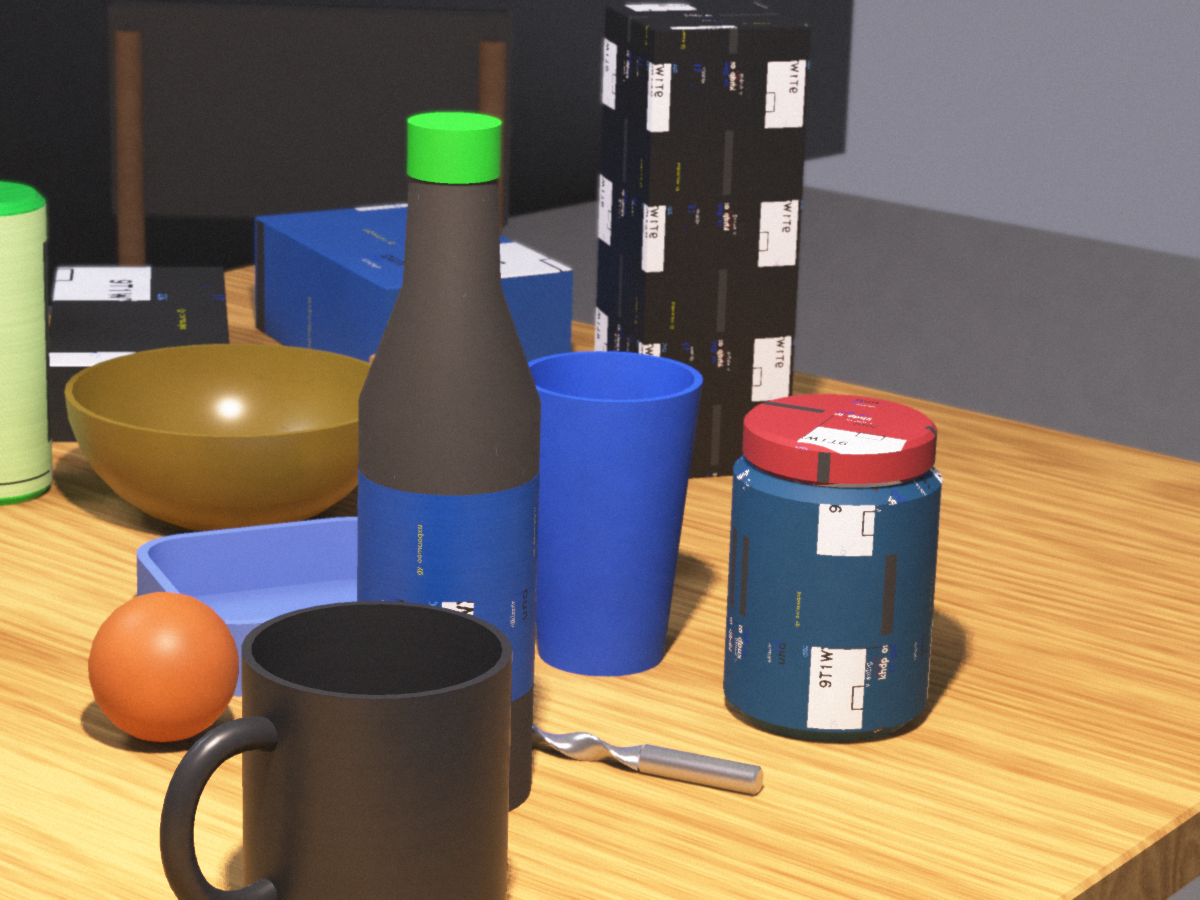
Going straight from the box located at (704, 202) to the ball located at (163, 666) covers 40.2 cm.
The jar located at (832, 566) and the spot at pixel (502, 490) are 14.1 cm apart.
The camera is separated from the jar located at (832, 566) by 104.1 cm.
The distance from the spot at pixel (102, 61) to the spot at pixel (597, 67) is 124.5 cm.
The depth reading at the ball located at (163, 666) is 101.8 cm.
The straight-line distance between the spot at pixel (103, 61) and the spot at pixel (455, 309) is 434.5 cm.
